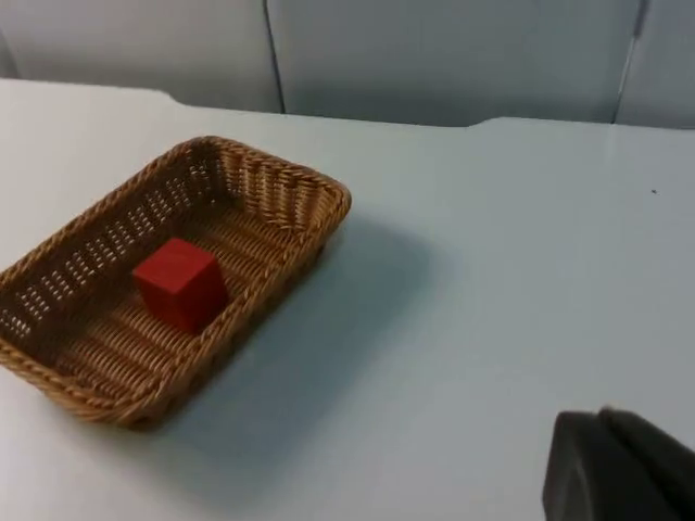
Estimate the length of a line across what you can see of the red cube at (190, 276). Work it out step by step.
Physical span ≈ 7.5 cm
Edges: (153, 315), (212, 255)
Span in pixels = sqrt((212 - 153)^2 + (315 - 255)^2) = 84 px
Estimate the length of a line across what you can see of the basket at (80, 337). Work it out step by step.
Physical span ≈ 29.0 cm
Edges: (38, 387), (285, 162)
Span in pixels = sqrt((285 - 38)^2 + (387 - 162)^2) = 334 px
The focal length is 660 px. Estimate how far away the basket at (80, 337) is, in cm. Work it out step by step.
Depth = focal length * physical span / span in pixels = 660 * 29.0 / 334 = 57.3 cm
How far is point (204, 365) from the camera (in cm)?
50.8
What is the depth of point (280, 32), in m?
0.802
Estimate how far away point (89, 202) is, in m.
0.708
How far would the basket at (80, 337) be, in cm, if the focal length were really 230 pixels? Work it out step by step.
Depth = focal length * physical span / span in pixels = 230 * 29.0 / 334 = 20.0 cm
